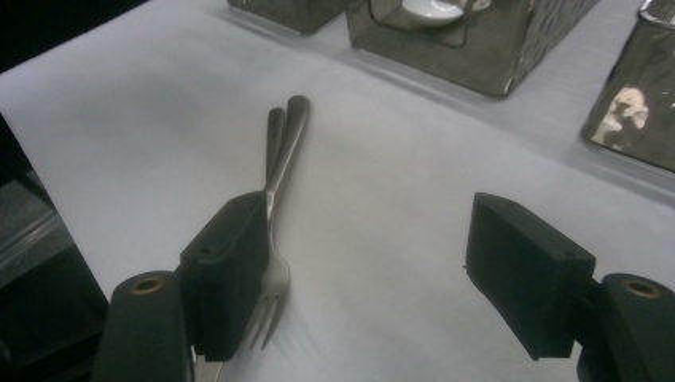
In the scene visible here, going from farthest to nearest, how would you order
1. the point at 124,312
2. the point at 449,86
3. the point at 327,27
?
the point at 327,27, the point at 449,86, the point at 124,312

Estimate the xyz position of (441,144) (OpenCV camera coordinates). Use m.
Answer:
(0.070, -0.031, 0.231)

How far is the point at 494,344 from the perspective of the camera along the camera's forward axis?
0.157 meters

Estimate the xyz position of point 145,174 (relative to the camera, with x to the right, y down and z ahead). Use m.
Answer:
(-0.145, -0.013, 0.262)

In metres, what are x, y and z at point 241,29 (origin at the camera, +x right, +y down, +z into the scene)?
(-0.103, -0.174, 0.371)

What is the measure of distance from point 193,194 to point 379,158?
0.432 feet

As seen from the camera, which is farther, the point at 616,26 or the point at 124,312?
the point at 616,26

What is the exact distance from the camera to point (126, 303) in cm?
6.1

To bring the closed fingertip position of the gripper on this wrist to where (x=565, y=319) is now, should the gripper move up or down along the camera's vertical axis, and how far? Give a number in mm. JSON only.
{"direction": "down", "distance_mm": 20}

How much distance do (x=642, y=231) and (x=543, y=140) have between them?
2.86 inches

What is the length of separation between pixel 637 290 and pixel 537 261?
0.017 metres

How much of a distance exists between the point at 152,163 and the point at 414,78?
0.711ft

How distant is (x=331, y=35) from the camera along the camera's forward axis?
1.094ft

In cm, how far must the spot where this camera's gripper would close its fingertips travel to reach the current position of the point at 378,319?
8.4

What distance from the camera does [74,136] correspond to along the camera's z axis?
0.305m

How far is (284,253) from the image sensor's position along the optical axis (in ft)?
0.665

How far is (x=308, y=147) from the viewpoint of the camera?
0.250 metres

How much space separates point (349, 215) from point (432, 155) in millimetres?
69

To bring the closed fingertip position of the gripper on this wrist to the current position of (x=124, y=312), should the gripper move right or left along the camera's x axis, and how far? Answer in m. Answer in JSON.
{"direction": "left", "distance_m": 0.045}

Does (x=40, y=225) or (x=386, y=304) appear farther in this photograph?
(x=40, y=225)

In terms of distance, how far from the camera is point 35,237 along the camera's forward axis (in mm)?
1122

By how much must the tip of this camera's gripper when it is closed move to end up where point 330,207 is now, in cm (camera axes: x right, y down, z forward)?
(-1.3, 0.4, 10.4)

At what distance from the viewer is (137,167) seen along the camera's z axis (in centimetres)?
26.8

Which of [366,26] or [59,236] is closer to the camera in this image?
[366,26]

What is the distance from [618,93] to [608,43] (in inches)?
4.62

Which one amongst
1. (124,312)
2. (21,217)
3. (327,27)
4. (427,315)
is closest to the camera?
(124,312)

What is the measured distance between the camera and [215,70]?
330mm
